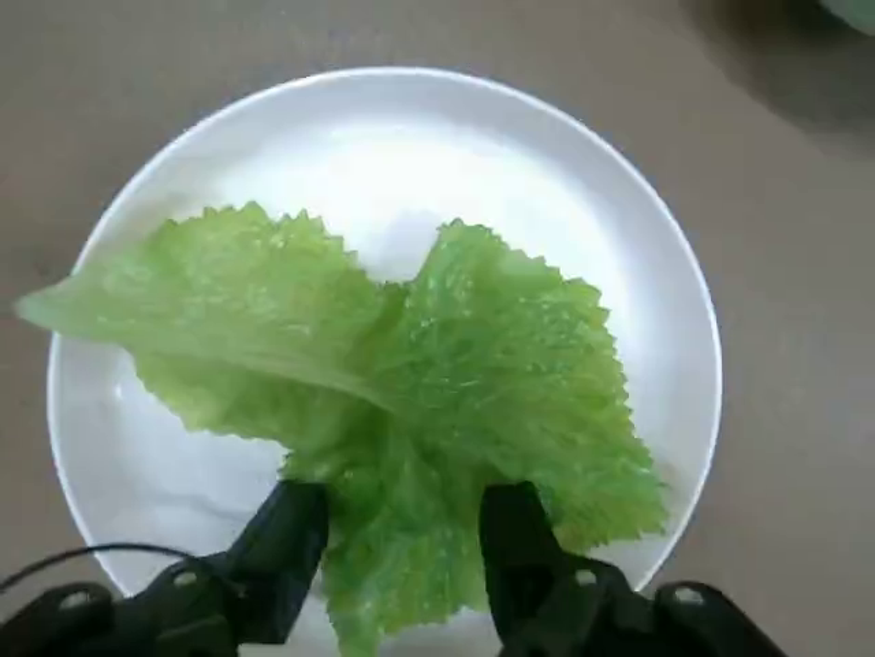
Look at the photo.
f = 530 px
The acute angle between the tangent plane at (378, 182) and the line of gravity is 81°.
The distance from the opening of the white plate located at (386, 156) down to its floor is 0.015 m.
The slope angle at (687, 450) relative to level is 28°.
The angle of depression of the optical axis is 78°.
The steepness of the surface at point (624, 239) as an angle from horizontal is 30°.
